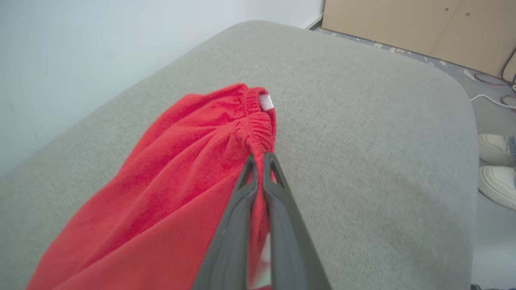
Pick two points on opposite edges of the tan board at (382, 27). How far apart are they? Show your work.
True span: about 67.0 cm
Endpoints: (323, 27), (444, 27)
Span in the image = 444 - 323 = 121 px
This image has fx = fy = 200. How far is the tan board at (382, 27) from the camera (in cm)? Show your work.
Distance from the camera = focal length * true span / span in the image = 200 * 67.0 / 121 = 110.7 cm
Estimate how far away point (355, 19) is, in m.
1.25
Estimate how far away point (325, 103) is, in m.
0.27
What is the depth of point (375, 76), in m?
0.32
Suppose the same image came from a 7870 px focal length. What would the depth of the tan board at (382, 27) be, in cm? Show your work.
Distance from the camera = focal length * true span / span in the image = 7870 * 67.0 / 121 = 4357.8 cm
